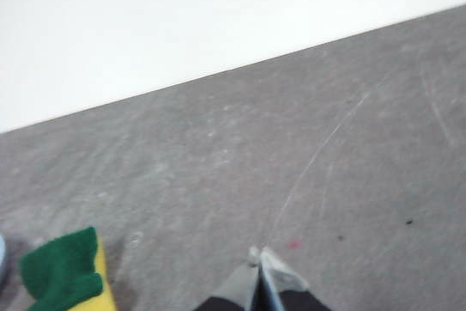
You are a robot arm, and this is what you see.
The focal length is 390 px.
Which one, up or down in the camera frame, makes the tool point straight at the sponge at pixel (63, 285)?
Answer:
Down, toward the sponge at pixel (63, 285).
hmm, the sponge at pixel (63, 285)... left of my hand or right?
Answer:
Left, no doubt.
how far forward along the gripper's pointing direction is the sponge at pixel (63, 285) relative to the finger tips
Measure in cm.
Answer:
Around 12.7 cm to go.
